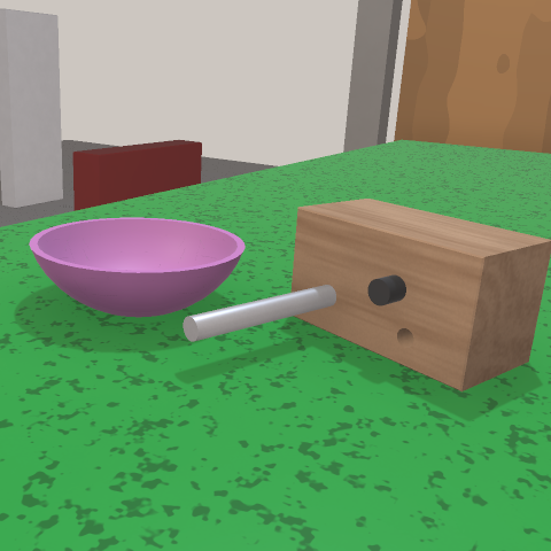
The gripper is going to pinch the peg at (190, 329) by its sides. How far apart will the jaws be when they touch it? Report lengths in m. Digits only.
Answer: 0.008
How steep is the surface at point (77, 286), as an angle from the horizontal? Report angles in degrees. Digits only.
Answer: 57
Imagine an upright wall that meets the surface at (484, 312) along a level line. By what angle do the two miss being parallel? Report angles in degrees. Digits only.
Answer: 0
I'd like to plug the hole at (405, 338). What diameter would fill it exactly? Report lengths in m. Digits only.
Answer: 0.007
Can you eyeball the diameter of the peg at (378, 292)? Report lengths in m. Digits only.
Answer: 0.009
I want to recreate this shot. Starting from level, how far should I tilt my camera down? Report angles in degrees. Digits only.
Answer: 17
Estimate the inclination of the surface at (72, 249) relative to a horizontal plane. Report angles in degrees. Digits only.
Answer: 57
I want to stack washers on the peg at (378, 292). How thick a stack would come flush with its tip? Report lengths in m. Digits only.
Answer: 0.008
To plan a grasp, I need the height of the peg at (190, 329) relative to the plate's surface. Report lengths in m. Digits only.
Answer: 0.061
